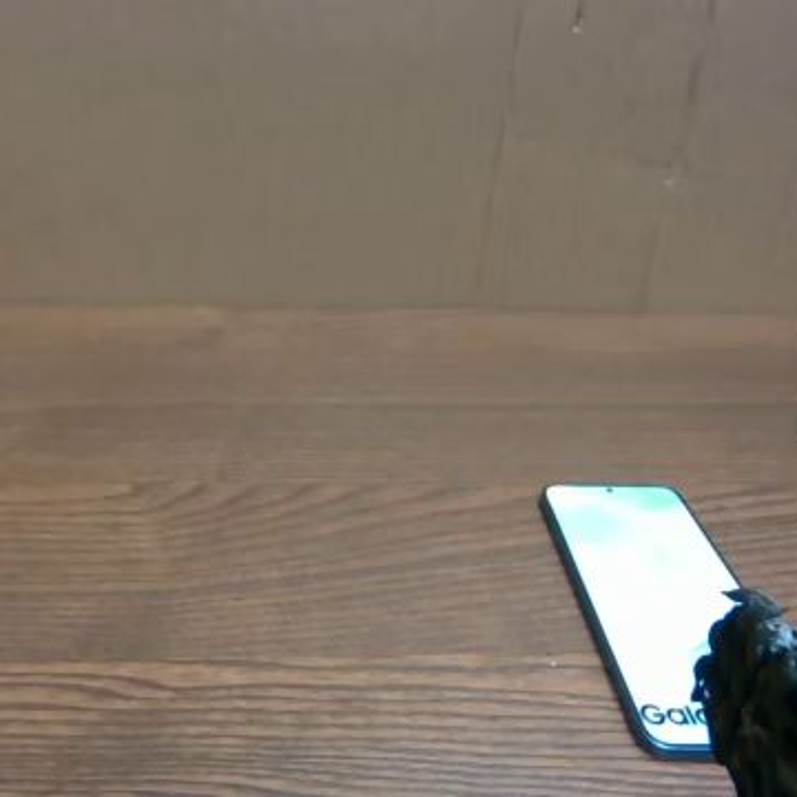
In the direction the fingers point, how far is the phone ahead of the jaws?
A) 60.1 cm B) 34.5 cm C) 19.9 cm D) 11.4 cm
C
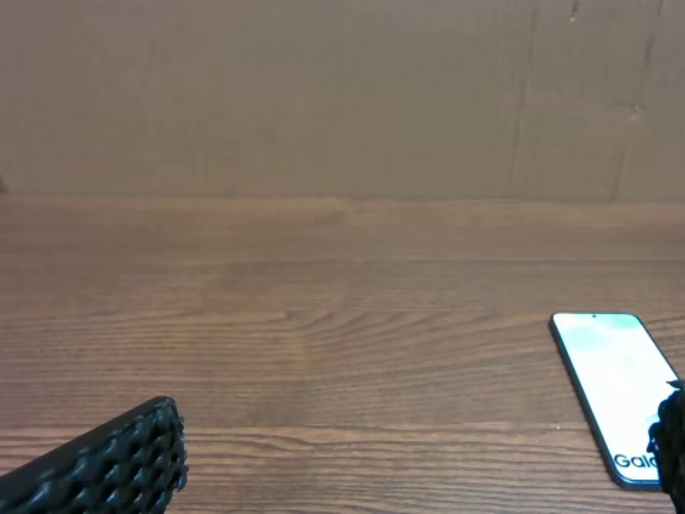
In the direction the fingers point, how far is the phone ahead of the jaws?
A) 175.4 cm B) 41.1 cm C) 19.9 cm D) 84.9 cm
C
